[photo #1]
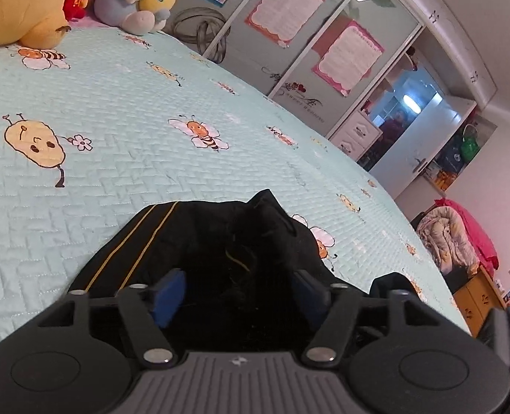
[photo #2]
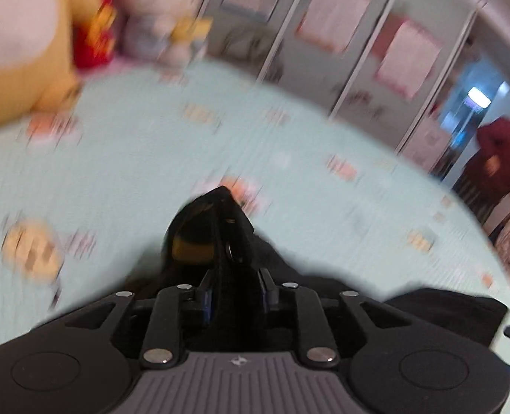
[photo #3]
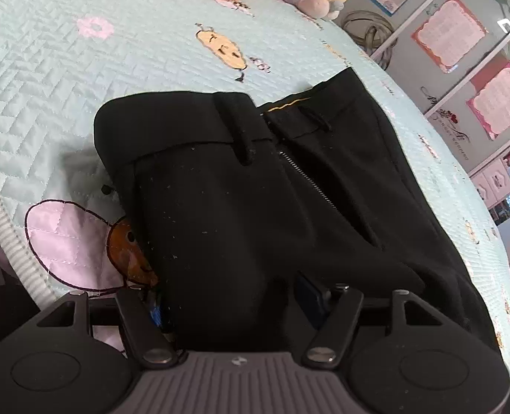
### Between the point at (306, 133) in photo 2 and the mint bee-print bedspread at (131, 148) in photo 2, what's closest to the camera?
mint bee-print bedspread at (131, 148) in photo 2

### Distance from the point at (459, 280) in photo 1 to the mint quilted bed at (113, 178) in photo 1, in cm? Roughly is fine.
194

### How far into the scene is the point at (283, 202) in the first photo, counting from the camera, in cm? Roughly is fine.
56

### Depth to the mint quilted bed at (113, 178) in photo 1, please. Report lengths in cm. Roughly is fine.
30

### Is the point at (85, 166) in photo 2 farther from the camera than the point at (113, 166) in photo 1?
Yep

